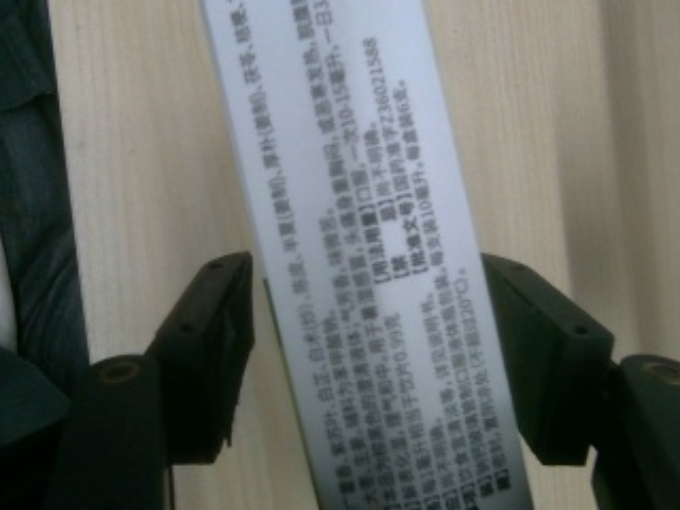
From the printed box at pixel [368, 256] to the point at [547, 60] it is 0.135 meters.
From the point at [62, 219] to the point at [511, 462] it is 0.251 meters.
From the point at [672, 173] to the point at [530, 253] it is 0.057 meters.
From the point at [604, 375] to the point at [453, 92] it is 0.110 meters.
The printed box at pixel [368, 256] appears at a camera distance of 0.058 meters.
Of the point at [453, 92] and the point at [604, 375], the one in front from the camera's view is the point at [604, 375].
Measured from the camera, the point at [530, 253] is 0.159 meters away.
